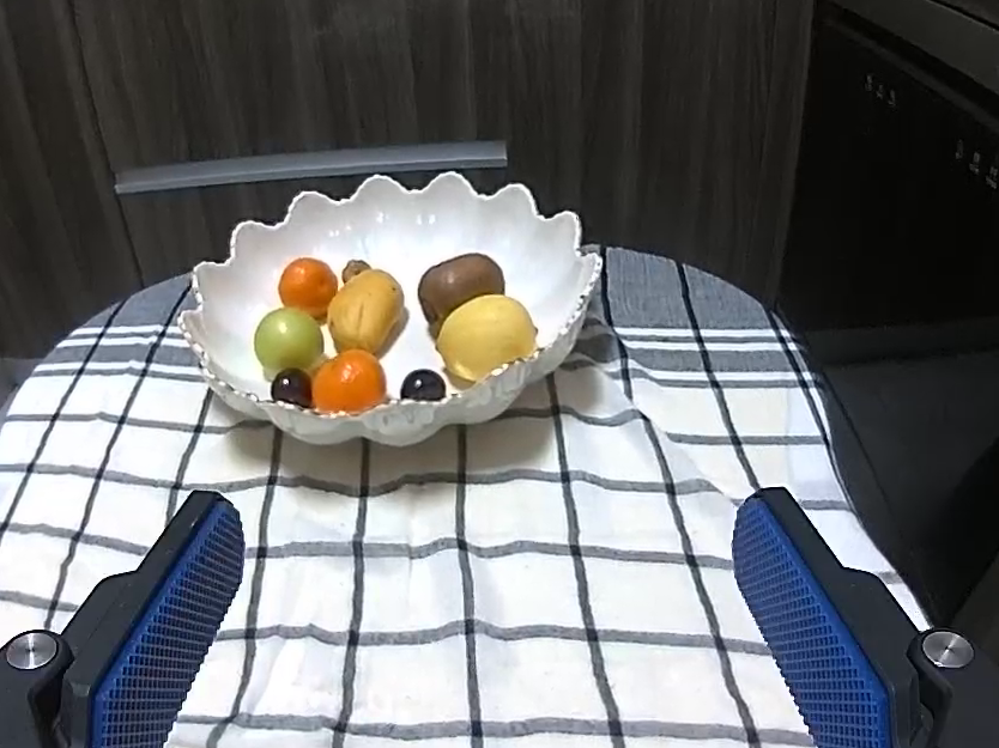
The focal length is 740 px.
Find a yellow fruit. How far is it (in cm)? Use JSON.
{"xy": [491, 328], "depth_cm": 45.1}
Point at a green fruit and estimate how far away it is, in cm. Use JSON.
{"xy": [285, 333], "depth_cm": 46.8}
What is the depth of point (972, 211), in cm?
53.4
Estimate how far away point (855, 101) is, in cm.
74.1
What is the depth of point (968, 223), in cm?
54.1
